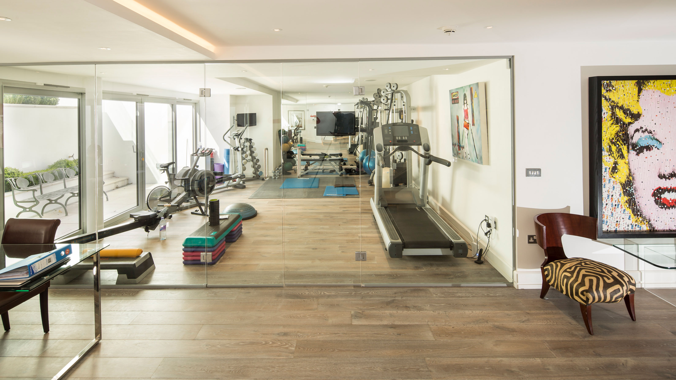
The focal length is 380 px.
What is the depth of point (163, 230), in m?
3.85
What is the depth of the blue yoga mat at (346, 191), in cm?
385.5
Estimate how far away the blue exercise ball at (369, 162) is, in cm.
378.1
